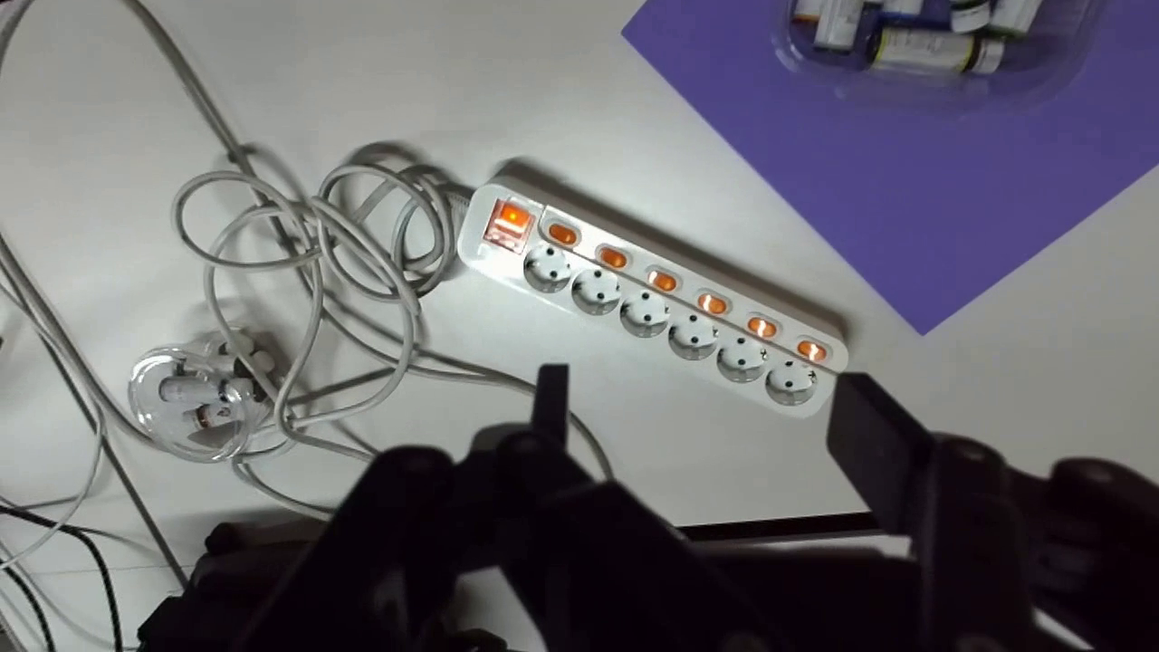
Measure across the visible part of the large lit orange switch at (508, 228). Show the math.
Real span: about 3.5 cm
Edges: (501, 247), (518, 205)
Span in the image = sqrt((518 - 501)^2 + (247 - 205)^2) = 45 px
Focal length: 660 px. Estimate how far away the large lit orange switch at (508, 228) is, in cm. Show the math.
Depth = focal length * real span / span in the image = 660 * 3.5 / 45 = 51.3 cm
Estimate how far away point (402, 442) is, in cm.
65.9
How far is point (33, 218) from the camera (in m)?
0.63
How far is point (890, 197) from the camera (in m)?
0.49
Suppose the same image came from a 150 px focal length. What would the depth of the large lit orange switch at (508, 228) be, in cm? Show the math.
Depth = focal length * real span / span in the image = 150 * 3.5 / 45 = 11.7 cm
